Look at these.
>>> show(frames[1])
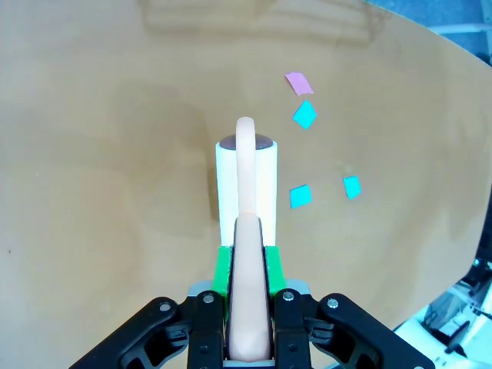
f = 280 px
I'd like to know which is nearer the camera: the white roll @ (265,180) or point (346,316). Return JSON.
{"value": "point (346,316)"}
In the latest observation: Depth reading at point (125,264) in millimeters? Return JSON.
{"value_mm": 248}
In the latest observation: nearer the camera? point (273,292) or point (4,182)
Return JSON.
{"value": "point (273,292)"}
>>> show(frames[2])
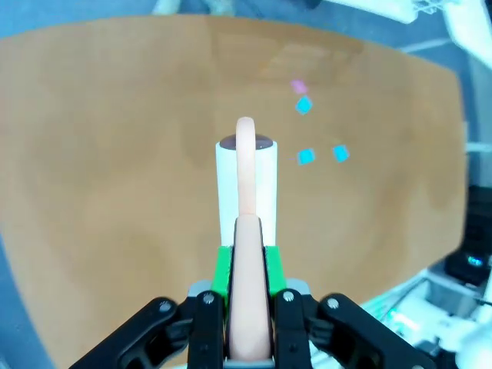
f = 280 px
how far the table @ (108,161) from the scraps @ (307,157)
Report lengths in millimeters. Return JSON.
{"value_mm": 315}
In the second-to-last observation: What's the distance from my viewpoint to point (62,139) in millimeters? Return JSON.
{"value_mm": 201}
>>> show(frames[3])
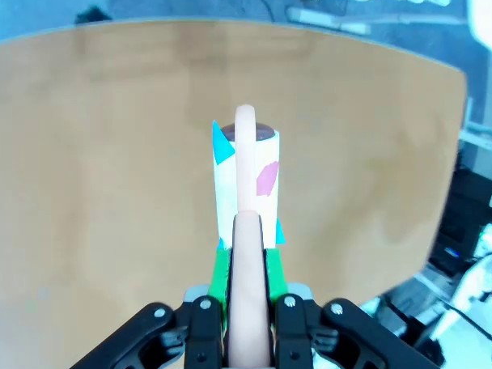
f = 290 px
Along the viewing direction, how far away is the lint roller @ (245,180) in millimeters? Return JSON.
{"value_mm": 150}
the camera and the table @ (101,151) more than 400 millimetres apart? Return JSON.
{"value": false}
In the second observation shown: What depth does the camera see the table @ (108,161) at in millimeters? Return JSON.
{"value_mm": 350}
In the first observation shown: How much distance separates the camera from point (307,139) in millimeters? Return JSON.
{"value_mm": 290}
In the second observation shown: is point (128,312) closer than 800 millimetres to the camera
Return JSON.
{"value": true}
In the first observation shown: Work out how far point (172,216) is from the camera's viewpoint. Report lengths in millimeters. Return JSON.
{"value_mm": 254}
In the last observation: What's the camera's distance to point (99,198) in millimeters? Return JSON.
{"value_mm": 320}
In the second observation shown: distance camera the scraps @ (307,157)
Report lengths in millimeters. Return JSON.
{"value_mm": 466}
